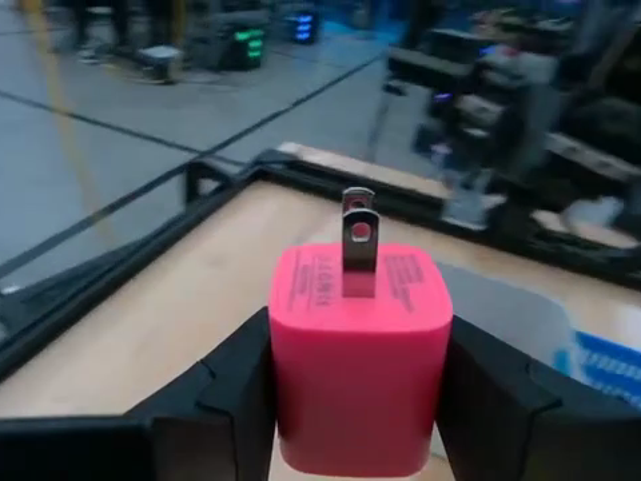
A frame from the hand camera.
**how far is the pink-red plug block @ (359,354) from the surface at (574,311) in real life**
~504 millimetres

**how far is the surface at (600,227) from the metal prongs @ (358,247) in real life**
~680 millimetres

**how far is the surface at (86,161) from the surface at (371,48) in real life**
~4421 millimetres

